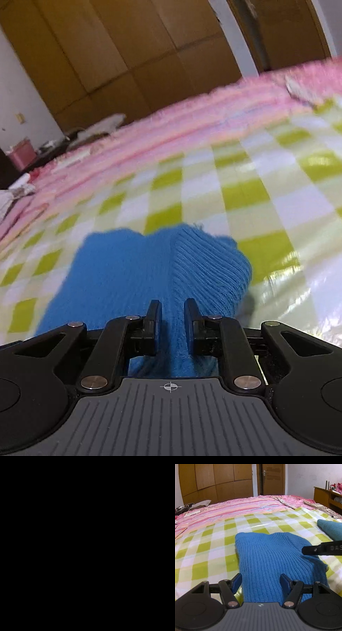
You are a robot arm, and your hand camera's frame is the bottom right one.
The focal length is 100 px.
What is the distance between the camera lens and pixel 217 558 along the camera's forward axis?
0.260 meters

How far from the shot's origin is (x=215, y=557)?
0.266 metres

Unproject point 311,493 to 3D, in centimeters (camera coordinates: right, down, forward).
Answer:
(126.2, -134.3, 180.2)

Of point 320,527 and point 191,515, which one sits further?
point 191,515

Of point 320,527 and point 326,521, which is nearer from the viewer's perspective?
point 326,521

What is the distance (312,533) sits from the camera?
1.128 ft

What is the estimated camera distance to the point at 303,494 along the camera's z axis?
2061 mm

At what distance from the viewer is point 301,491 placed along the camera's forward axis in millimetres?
2071

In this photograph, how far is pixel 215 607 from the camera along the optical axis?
1.96 inches

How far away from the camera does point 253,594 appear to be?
0.432ft

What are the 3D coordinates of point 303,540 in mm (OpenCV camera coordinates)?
(126, -22, 248)

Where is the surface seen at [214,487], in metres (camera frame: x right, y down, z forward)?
(-0.959, -1.304, 1.618)

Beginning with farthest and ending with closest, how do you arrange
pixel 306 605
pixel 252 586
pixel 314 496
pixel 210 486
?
pixel 210 486
pixel 314 496
pixel 252 586
pixel 306 605

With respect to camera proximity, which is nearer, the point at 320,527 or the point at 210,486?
the point at 320,527

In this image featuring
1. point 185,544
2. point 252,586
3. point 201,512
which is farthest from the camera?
point 201,512

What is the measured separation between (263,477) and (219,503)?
1.969 meters

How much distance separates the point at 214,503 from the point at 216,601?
2276 mm

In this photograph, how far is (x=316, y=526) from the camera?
1.326 feet

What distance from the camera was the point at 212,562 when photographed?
0.251 metres

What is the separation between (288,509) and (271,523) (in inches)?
11.04

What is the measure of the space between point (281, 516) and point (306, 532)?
185 millimetres

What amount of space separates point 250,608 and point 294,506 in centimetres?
77.8

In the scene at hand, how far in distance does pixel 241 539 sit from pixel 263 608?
21.9 cm
